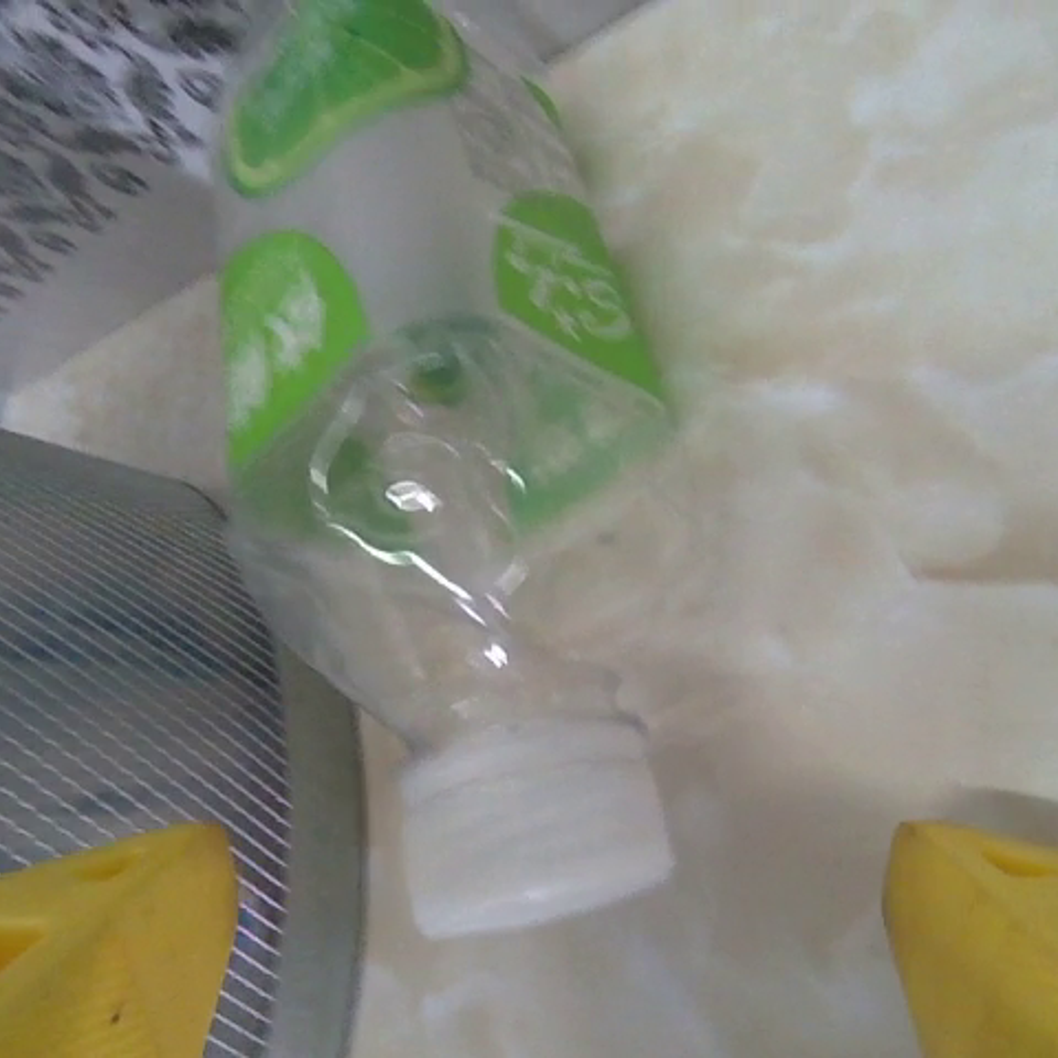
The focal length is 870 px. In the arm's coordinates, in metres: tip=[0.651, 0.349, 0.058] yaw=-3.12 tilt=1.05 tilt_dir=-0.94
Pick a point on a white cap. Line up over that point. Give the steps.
White cap: at (530, 827)
Spot straight below the gripper: (565, 865)
Gap right in the picture ~ -0.004 m
Gap up in the picture ~ 0.004 m
Picture right, in the arm's axes = (cos(yaw), sin(yaw)) = (cos(-3.12), sin(-3.12)) = (-1.000, -0.022)
Picture up, in the arm's axes = (-sin(yaw), cos(yaw)) = (0.022, -1.000)
Move = gap right * picture right + gap up * picture up = -0.004 * (-1.000, -0.022) + 0.004 * (0.022, -1.000) = (0.004, -0.004) m
New position = tip + move = (0.651, 0.349) + (0.004, -0.004) = (0.655, 0.345) m
Length of the move = sqrt(0.004**2 + (-0.004)**2) = 0.006 m
Lined up already (within 0.02 m)? 0.006 < 0.02, so yes
